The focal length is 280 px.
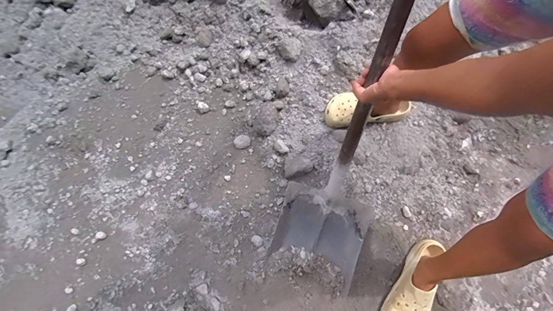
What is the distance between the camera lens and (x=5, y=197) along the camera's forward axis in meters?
0.864

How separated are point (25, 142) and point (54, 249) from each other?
37.7 cm

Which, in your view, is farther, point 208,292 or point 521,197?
point 208,292

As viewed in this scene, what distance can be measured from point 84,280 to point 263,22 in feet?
3.183

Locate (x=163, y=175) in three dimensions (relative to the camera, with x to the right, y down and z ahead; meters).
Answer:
(-0.359, 0.064, 0.883)

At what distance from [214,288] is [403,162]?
68.0 cm

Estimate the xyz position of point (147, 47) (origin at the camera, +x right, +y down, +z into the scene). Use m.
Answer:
(-0.477, -0.402, 1.030)

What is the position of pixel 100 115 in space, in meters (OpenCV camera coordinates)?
(-0.605, -0.137, 0.955)

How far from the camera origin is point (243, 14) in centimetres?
94.7

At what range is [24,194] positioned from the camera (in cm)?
86.7

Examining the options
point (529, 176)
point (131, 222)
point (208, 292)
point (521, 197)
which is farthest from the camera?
point (529, 176)

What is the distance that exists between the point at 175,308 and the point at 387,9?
43.53 inches

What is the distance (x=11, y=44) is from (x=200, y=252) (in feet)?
3.238

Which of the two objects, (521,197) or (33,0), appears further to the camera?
(33,0)

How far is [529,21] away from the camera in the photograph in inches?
15.86

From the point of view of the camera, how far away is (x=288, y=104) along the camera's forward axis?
0.949 meters

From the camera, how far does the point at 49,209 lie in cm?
85.7

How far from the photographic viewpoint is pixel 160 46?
3.425 ft

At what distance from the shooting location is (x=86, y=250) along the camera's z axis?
2.689ft

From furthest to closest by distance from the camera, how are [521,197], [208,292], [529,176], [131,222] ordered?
[529,176] > [131,222] > [208,292] > [521,197]

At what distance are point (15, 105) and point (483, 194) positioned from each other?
1613 mm

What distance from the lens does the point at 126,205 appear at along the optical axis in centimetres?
85.9

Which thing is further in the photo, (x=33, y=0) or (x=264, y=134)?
(x=33, y=0)
